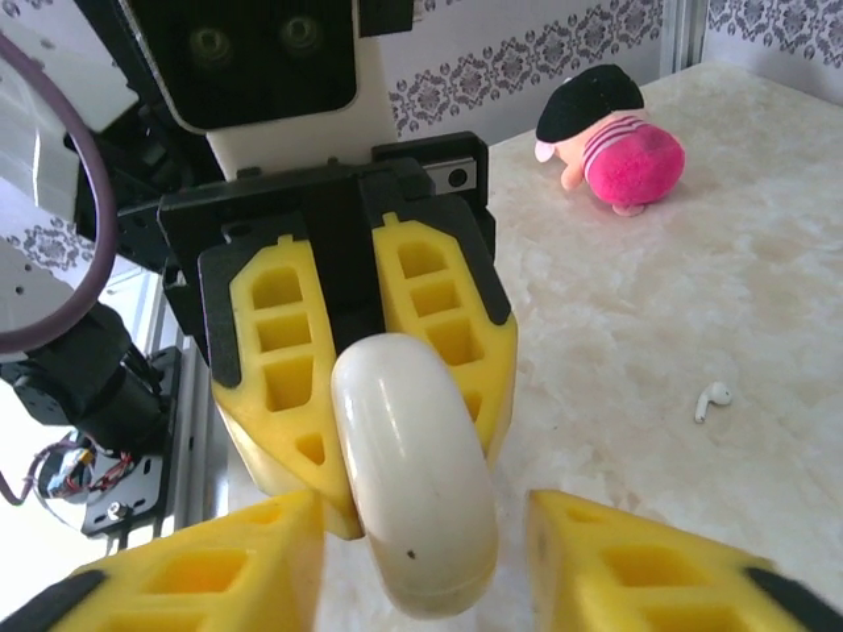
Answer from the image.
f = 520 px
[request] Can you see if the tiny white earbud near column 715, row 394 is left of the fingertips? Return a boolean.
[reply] false
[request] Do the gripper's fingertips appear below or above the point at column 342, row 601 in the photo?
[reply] above
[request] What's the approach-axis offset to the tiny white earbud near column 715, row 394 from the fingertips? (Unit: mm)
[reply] 229
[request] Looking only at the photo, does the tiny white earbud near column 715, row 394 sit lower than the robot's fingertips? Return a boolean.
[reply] false
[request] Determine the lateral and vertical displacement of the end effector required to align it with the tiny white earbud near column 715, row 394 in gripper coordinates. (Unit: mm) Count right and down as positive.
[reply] (202, 133)
